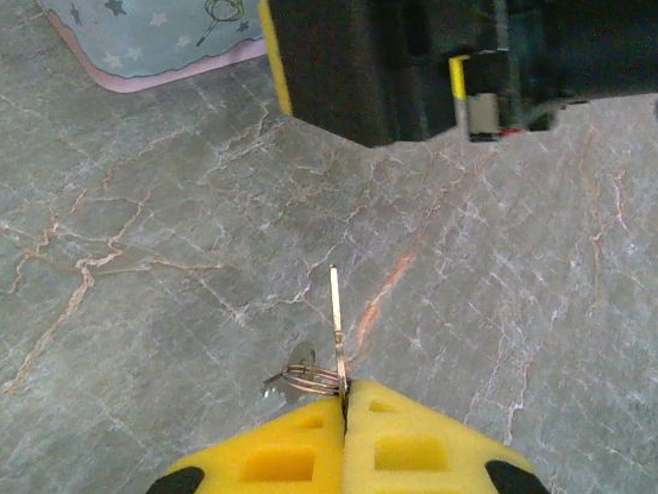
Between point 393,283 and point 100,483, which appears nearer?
point 100,483

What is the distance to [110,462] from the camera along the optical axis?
137 mm

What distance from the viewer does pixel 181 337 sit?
16.0 centimetres

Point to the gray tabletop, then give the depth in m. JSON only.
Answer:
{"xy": [559, 308], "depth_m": 0.258}

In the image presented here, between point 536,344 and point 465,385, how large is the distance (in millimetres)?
55

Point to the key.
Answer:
(336, 320)

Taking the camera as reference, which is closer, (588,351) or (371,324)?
(371,324)

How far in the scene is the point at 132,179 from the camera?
17.3 centimetres

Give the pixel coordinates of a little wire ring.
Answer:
(304, 376)

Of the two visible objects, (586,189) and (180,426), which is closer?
(180,426)

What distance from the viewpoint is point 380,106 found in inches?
4.89

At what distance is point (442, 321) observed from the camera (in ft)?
0.704

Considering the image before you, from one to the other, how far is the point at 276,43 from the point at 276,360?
0.108 m

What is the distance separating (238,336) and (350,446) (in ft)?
0.349

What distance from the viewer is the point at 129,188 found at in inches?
6.73

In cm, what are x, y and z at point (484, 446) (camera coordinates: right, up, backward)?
(2.3, -2.9, -6.8)

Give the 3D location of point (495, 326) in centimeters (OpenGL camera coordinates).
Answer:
(8.2, -3.9, -22.9)

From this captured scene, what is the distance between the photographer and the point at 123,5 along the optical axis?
0.482 ft

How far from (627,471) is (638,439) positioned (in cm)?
2.2

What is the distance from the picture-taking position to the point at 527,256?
0.857 feet
